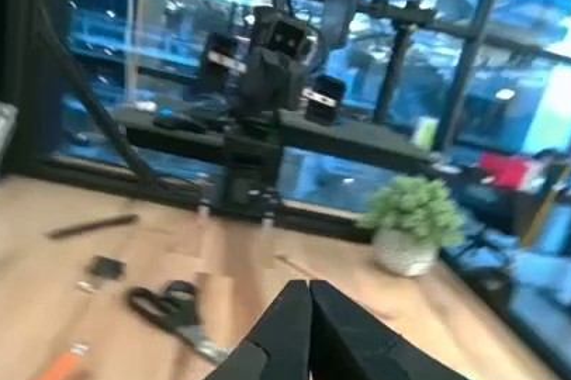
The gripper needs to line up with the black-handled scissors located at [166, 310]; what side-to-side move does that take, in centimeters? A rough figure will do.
Best guess: 11 cm left.

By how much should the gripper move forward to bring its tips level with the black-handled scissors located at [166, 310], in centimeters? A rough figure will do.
Around 29 cm to go.

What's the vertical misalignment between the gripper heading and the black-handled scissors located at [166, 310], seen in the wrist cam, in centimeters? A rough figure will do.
Nudge it 18 cm down.

